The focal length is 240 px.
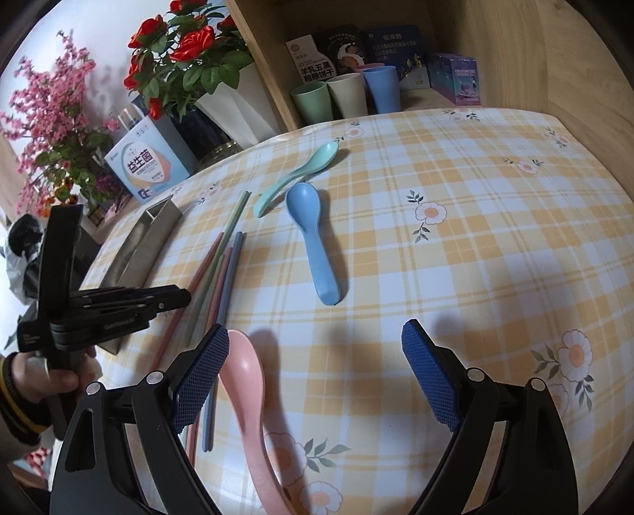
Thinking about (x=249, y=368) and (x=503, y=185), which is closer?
(x=249, y=368)

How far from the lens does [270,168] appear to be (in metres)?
0.370

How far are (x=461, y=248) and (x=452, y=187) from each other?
82 millimetres

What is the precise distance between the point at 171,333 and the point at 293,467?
0.182 metres

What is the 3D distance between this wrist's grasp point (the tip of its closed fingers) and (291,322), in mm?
59

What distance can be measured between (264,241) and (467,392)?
23.2 cm

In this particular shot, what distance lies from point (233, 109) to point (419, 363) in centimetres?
48.2

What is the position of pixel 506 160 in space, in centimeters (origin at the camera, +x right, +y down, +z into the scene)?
(23.8, -12.6, 21.1)

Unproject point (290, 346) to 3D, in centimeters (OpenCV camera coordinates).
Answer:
(-1.7, 6.1, 17.2)

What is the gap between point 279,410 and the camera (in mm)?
143

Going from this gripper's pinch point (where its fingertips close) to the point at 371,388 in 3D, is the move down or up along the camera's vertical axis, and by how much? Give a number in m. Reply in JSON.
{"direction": "down", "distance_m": 0.041}

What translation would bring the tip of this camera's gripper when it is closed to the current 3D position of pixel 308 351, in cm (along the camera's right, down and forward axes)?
(-0.5, 2.6, 3.5)

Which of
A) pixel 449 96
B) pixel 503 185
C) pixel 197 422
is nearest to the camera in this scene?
pixel 197 422

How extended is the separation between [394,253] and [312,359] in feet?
0.342

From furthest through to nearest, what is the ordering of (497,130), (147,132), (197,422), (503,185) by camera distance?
(147,132)
(497,130)
(503,185)
(197,422)

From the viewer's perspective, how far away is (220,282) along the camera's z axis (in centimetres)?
23.4

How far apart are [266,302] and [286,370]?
6.5cm

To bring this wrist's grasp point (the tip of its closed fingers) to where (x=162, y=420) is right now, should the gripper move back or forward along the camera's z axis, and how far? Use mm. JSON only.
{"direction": "back", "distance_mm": 80}

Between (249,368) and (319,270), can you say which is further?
(319,270)

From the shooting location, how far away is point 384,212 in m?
0.224

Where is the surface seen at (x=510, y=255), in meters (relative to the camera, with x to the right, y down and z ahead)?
(0.158, -0.006, 0.149)

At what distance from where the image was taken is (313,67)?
45.3 centimetres

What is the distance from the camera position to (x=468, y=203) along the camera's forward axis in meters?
0.195

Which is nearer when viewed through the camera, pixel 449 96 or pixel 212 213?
pixel 212 213

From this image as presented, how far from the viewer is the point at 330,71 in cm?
45.8

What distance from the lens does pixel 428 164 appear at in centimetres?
24.8

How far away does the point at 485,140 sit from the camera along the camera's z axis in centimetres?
24.6
